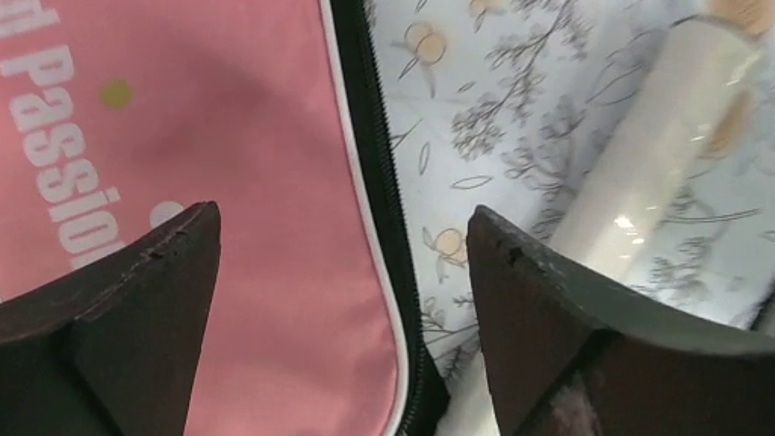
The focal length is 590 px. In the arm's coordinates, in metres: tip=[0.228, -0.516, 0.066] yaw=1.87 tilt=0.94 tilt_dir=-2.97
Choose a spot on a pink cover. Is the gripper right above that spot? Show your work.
Pink cover: at (93, 14)
Going straight down, the gripper lands at: (324, 211)
Error right in the image ~ -0.067 m
Error up in the image ~ 0.055 m
Image right, in the arm's axes = (cos(yaw), sin(yaw)) = (cos(1.87), sin(1.87)) = (-0.295, 0.956)
Image up, in the arm's axes = (-sin(yaw), cos(yaw)) = (-0.956, -0.295)
Move = error right * image right + error up * image up = -0.067 * (-0.295, 0.956) + 0.055 * (-0.956, -0.295) = (-0.033, -0.080) m
New position = tip + move = (0.228, -0.516) + (-0.033, -0.080) = (0.195, -0.596) m
Length of the move = sqrt((-0.033)**2 + (-0.080)**2) = 0.087 m
Lined up (within 0.02 m)? 0.087 >= 0.02, so no
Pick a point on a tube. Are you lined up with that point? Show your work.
Tube: at (707, 61)
Going straight down, the gripper lands at: (324, 211)
Error right in the image ~ 0.126 m
Error up in the image ~ 0.050 m
Image right, in the arm's axes = (cos(yaw), sin(yaw)) = (cos(1.87), sin(1.87)) = (-0.295, 0.956)
Image up, in the arm's axes = (-sin(yaw), cos(yaw)) = (-0.956, -0.295)
Move = error right * image right + error up * image up = 0.126 * (-0.295, 0.956) + 0.050 * (-0.956, -0.295) = (-0.085, 0.106) m
New position = tip + move = (0.228, -0.516) + (-0.085, 0.106) = (0.143, -0.410) m
Length of the move = sqrt((-0.085)**2 + 0.106**2) = 0.136 m
Lined up (within 0.02 m)? 0.136 >= 0.02, so no
